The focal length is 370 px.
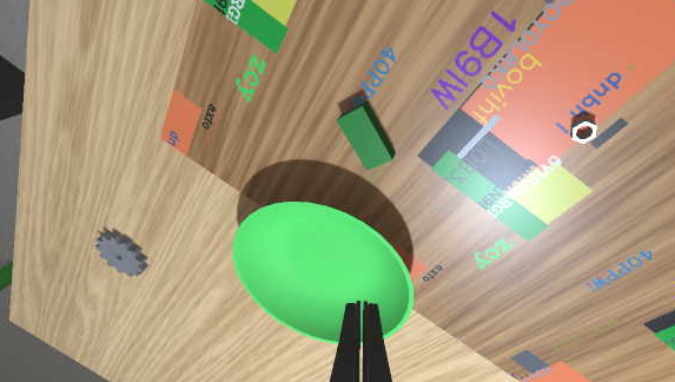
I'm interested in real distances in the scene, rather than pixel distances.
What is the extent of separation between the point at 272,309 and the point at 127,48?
0.20 metres

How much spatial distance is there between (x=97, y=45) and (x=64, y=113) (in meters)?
0.07

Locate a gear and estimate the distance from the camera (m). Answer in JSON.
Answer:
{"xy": [121, 254], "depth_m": 0.336}

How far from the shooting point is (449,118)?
189 millimetres

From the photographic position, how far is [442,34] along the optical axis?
0.562 ft

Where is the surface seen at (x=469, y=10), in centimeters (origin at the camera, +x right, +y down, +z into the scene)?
(5.9, -7.9, 16.3)

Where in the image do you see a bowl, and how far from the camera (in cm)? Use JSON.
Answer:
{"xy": [319, 269], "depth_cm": 27.1}

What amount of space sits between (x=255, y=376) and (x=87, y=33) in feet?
1.11

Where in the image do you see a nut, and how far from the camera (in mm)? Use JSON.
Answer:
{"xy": [586, 136], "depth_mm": 169}

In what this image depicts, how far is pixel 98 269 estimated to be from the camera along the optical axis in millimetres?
378

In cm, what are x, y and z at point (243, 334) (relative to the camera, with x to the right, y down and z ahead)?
(-9.0, 14.0, 35.8)

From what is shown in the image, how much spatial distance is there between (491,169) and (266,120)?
0.433ft

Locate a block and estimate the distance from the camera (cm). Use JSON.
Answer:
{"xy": [366, 136], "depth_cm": 19.9}

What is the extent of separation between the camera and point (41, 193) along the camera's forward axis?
0.34 meters

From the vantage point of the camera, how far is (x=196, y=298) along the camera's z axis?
0.35 m

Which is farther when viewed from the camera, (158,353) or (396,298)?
(158,353)

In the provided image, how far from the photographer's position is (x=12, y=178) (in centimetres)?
156.3

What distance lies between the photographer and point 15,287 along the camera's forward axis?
0.46m

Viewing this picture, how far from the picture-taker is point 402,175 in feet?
0.70
